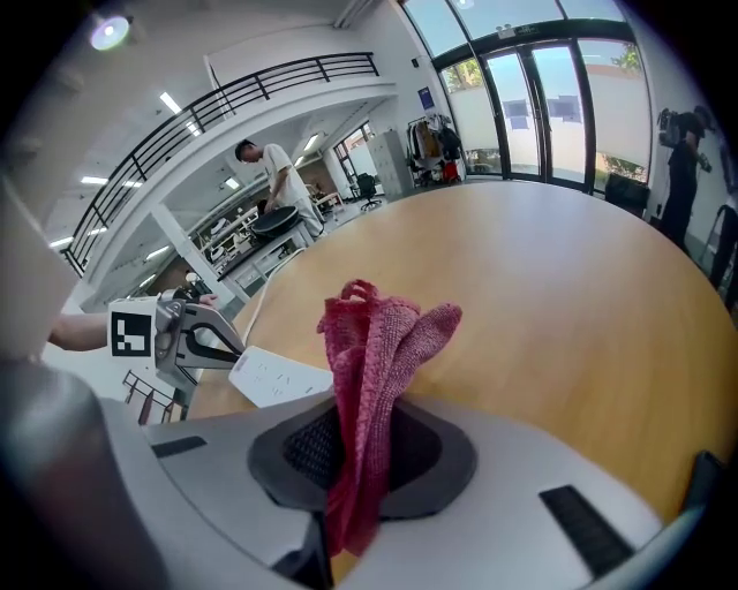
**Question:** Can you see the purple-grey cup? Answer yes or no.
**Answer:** No

**Question:** In this image, which is closer: the point at (315, 422) or the cloth at (382, 346)? Reply in plain English.
**Answer:** Going with the point at (315, 422).

